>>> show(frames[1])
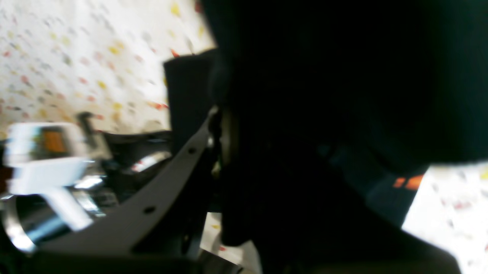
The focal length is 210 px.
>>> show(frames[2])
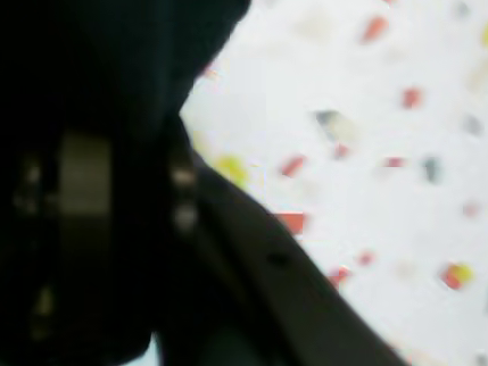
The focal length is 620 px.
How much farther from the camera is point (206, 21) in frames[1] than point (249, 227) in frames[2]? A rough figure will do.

10 cm.

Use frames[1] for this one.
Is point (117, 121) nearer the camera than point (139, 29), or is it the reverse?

Point (139, 29).

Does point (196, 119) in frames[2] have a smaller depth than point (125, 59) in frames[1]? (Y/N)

Y.

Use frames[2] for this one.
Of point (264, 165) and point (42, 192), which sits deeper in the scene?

Point (264, 165).

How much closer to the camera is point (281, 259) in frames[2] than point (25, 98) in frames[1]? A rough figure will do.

22 cm.

